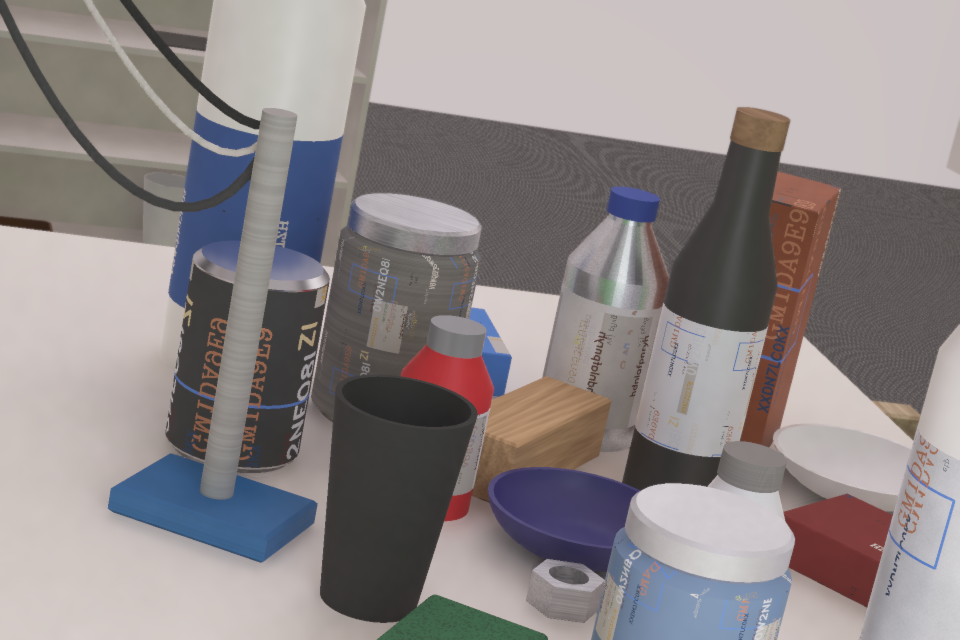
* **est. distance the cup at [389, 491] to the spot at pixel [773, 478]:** 0.176 m.
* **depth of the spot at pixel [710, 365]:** 1.109 m.
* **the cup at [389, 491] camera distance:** 0.913 m.
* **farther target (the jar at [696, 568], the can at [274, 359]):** The can.
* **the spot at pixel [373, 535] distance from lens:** 0.922 m.
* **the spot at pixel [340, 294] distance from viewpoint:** 1.156 m.
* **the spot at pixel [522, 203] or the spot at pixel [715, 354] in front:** The spot at pixel [715, 354].
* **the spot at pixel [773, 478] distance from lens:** 0.921 m.
